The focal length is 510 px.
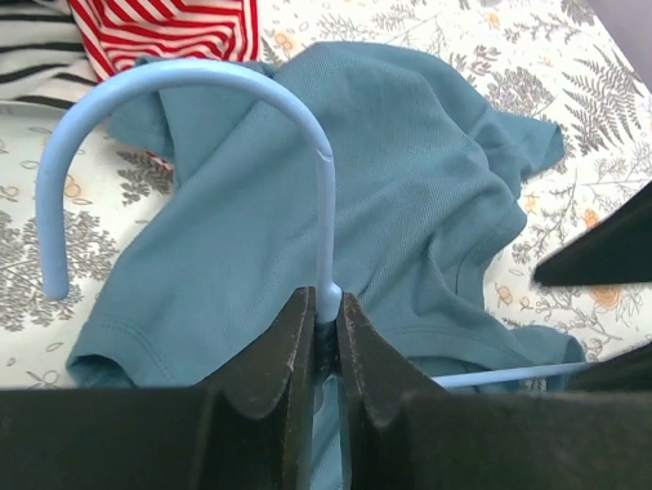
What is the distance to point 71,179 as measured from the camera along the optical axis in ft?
0.919

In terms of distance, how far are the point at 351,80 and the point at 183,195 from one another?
0.133 meters

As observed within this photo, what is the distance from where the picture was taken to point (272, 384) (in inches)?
3.17

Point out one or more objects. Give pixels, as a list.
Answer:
- hanger (187, 72)

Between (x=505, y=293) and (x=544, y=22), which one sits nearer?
(x=505, y=293)

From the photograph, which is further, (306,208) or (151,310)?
(306,208)

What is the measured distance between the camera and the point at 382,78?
1.082ft

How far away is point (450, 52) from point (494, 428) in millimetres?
443

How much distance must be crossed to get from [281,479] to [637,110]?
573mm

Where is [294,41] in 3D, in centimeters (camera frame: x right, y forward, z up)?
(-2.3, 36.7, 14.8)

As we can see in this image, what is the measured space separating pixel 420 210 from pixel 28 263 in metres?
0.219

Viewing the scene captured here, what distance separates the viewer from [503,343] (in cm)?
32.6

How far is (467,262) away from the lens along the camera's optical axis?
0.332 m

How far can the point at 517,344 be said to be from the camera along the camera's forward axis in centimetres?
32.8

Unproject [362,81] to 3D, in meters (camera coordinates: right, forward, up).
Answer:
(0.024, 0.326, 0.105)

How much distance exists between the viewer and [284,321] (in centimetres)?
11.5

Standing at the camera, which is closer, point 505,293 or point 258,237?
point 258,237

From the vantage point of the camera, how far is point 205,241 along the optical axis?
0.906 feet
